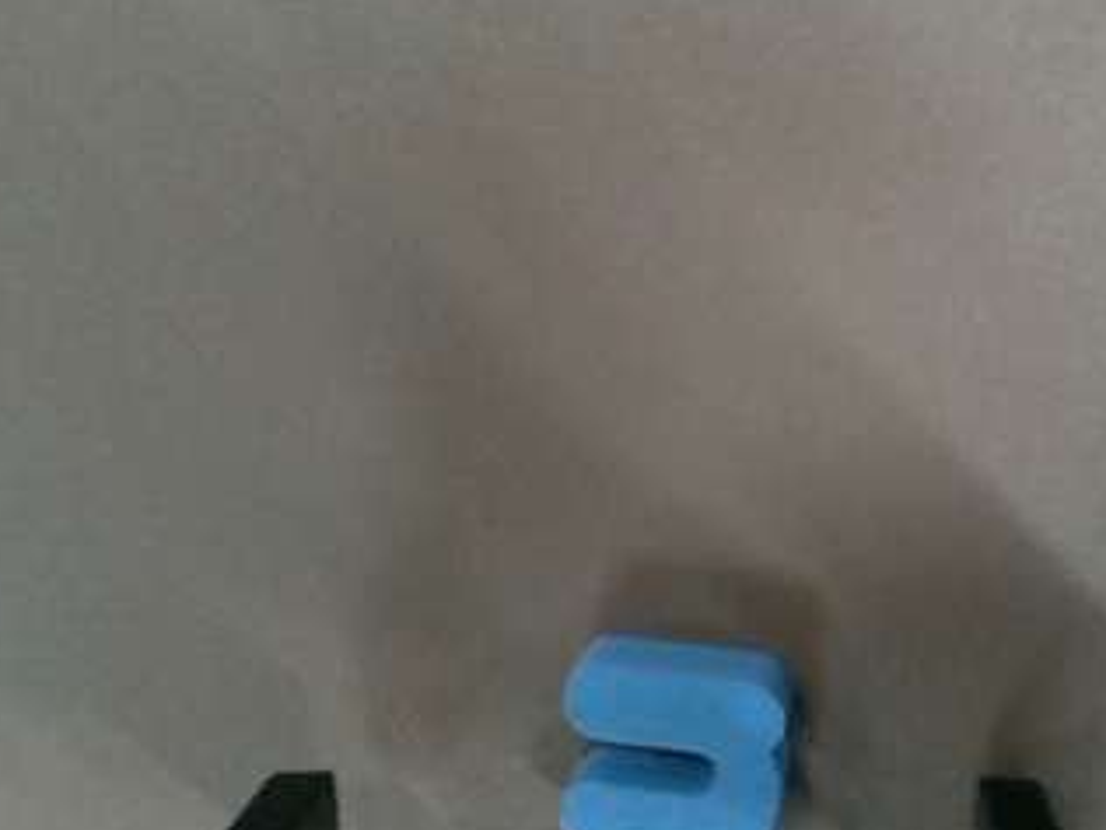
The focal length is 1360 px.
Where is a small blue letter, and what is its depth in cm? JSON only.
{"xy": [677, 803], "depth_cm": 14.2}
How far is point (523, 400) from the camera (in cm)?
14.5
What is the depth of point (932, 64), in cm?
13.2
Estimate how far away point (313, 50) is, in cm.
13.9
